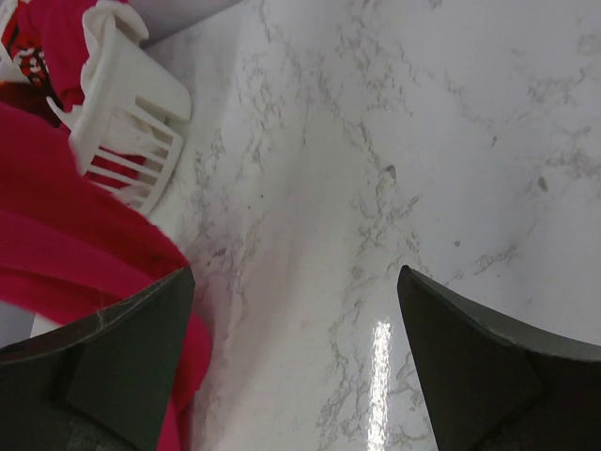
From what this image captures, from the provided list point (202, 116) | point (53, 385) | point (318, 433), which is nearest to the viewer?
point (53, 385)

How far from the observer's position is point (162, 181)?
555 millimetres

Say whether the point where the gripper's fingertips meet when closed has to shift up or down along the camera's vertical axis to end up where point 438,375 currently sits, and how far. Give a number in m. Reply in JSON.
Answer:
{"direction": "down", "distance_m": 0.024}

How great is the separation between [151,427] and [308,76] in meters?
0.437

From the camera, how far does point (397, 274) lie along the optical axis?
1.121 feet

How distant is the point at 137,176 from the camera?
528mm

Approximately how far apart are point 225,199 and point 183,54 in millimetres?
317

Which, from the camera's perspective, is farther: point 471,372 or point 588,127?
point 588,127

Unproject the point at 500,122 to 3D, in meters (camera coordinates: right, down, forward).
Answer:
(0.179, -0.092, 0.324)

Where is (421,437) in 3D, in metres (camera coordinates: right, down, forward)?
(0.101, 0.173, 0.299)

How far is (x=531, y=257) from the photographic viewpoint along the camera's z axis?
0.940 feet

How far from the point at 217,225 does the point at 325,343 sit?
0.217 m

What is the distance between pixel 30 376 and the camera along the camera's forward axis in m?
0.060

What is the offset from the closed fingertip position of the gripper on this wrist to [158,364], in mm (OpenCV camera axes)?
(-42, 22, -36)

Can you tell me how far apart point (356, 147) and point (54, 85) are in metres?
0.416

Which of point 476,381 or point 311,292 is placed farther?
point 311,292

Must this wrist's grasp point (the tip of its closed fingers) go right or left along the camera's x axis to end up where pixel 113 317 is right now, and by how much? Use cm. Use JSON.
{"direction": "left", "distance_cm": 4.7}

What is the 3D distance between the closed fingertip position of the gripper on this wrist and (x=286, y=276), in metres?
0.261

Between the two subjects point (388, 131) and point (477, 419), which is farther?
point (388, 131)

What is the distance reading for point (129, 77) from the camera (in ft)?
1.539

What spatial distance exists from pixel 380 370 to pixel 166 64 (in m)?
0.619

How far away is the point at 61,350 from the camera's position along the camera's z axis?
2.81 inches

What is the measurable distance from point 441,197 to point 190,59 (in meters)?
0.496

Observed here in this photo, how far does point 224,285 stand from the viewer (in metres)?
0.455

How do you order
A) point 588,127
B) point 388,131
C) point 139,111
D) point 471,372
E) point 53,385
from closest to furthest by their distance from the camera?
1. point 53,385
2. point 471,372
3. point 588,127
4. point 388,131
5. point 139,111

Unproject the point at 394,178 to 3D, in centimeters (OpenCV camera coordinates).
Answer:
(9.6, -4.8, 36.6)

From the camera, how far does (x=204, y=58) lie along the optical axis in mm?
597
